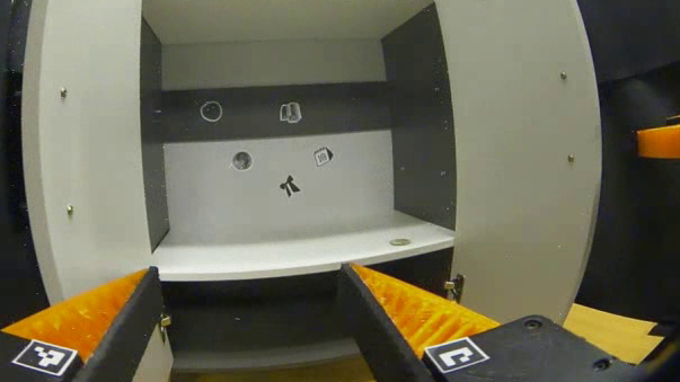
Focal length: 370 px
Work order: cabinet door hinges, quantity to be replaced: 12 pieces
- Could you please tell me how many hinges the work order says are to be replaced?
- The work order says 12 pieces are to be replaced.
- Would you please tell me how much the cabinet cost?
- I'm sorry, but the photo can't tell me what the cabinet cost.
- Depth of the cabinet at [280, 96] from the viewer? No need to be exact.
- 667 mm.
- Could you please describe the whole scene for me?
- The photo looks into an open cabinet with pale doors on both sides, dark inner side panels and a white shelf. Several small sticker-like pictures are on the back of the cabinet, and a small flat round item lies on the shelf. Two black and orange gripper fingers with black-and-white markers reach in from the bottom of the view.
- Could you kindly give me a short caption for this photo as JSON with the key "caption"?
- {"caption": "A gripper in front of an open cabinet"}
